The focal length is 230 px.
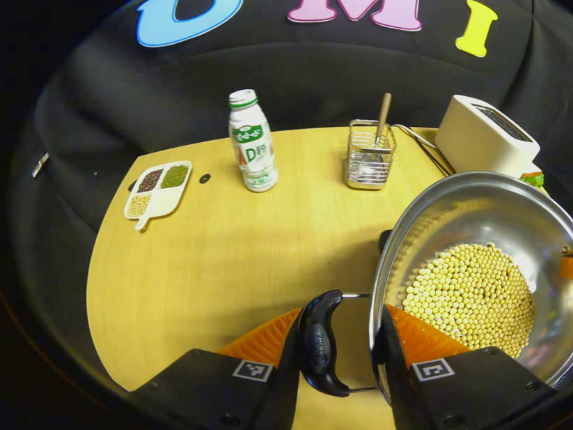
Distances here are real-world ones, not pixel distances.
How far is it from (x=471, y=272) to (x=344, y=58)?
1.899 feet

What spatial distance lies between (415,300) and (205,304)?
0.27 metres

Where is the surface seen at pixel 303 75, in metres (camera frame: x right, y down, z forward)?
(0.021, -0.400, 0.466)

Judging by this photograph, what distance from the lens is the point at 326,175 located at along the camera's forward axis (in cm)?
41.2

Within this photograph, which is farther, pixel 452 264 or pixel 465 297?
pixel 452 264

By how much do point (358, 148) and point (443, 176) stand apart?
0.22 m

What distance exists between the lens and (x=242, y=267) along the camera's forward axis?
0.32 metres

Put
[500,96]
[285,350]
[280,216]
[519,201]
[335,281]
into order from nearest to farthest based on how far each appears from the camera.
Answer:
1. [285,350]
2. [519,201]
3. [335,281]
4. [280,216]
5. [500,96]

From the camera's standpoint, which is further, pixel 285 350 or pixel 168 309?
pixel 168 309

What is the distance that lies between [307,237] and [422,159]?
1.085ft

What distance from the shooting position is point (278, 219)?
36.1cm

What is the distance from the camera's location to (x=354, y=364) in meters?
0.20

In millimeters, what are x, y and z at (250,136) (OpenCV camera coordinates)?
(-57, -127, 303)

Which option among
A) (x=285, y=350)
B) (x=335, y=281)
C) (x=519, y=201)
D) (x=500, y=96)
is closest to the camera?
(x=285, y=350)

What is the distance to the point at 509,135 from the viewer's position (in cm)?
20.1

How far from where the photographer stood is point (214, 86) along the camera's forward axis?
46.7cm

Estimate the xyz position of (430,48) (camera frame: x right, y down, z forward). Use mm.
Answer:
(356, -534, 349)

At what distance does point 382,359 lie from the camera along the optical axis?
0.08 meters

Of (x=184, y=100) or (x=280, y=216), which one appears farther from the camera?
(x=184, y=100)

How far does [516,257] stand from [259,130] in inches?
15.45

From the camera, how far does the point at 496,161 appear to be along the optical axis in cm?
23.9

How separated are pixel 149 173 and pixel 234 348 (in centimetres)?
52.0

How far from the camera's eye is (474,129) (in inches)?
10.72
